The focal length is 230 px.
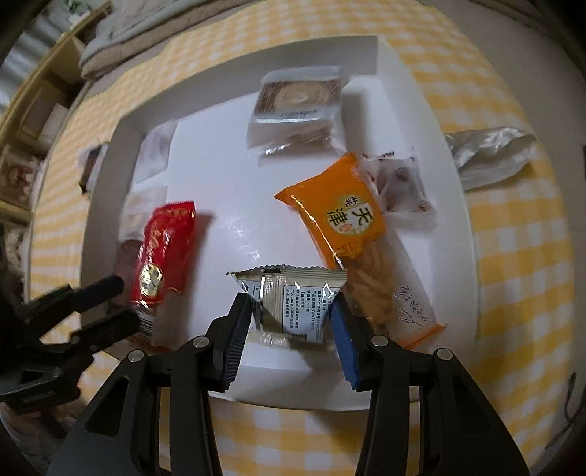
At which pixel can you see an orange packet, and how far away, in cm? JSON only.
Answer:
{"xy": [337, 208], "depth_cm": 12.5}

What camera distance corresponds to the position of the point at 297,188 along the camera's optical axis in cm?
13.4

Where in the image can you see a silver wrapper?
[491, 154]

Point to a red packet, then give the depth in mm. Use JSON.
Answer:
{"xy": [164, 249], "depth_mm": 151}

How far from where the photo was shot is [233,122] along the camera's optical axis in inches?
7.49

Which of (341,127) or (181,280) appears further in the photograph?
(181,280)

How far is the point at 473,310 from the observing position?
0.08 meters

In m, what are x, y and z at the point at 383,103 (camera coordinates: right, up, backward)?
(0.081, 0.117, -0.156)

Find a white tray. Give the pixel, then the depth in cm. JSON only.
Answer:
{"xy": [234, 175], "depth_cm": 17.7}

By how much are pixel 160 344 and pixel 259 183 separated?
0.15m

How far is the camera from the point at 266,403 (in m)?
0.09

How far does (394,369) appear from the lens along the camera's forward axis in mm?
54

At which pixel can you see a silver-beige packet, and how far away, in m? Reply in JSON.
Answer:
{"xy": [293, 300], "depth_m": 0.104}

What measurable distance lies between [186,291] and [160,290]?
2.5cm

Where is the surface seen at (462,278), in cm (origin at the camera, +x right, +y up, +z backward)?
(9.2, -2.0, -9.3)

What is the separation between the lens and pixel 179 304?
6.32 inches

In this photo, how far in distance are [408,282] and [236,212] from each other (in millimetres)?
130

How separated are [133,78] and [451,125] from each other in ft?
1.89

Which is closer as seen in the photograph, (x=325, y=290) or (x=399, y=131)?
(x=325, y=290)

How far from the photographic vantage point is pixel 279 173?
0.17m

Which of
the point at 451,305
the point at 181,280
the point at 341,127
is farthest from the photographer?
the point at 181,280

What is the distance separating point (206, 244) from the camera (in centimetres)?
17.1
